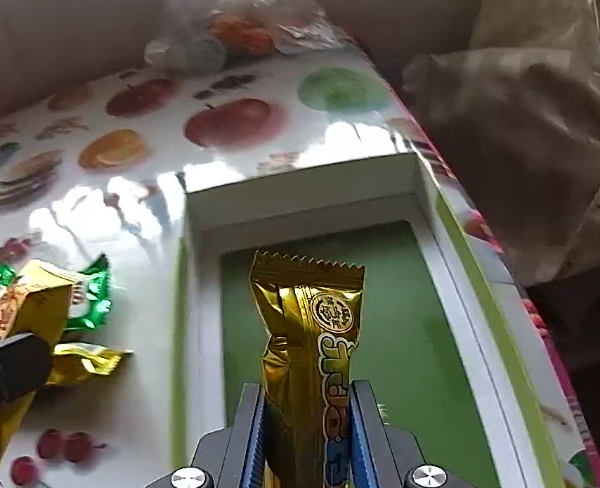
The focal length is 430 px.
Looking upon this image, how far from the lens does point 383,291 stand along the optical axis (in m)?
0.23

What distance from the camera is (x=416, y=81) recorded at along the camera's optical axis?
589 mm

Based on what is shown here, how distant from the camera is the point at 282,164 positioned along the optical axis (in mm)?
325

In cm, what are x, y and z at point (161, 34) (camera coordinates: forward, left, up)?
(46.5, 16.7, 25.7)

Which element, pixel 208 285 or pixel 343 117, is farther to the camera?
pixel 343 117

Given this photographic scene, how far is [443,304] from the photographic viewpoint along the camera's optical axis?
21.9 cm

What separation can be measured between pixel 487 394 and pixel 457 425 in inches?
0.85

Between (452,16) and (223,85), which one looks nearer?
(223,85)

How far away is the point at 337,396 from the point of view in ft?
0.35

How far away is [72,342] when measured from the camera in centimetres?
23.7

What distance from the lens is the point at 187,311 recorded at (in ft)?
0.71

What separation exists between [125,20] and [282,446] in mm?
598

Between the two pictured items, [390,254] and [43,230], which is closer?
[390,254]

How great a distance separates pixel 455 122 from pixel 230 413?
0.49 meters

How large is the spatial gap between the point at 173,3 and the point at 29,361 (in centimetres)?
43.4

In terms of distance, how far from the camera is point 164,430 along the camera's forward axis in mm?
193

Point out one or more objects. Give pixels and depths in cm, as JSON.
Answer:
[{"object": "long gold bar", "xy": [306, 437], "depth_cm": 10.1}, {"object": "curtain", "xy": [584, 85], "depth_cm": 42.2}, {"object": "green box", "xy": [393, 311], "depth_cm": 22.1}]

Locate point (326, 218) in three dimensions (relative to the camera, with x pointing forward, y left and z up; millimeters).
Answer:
(271, -16, 16)
